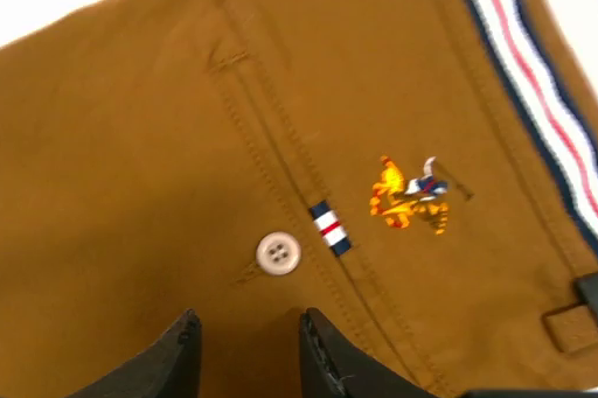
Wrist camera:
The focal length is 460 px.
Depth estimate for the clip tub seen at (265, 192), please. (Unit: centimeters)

I don't see a clip tub.

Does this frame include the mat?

no

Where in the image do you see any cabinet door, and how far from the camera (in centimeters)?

The camera can't see the cabinet door from here.

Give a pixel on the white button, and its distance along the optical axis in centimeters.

(278, 251), 15.5 cm

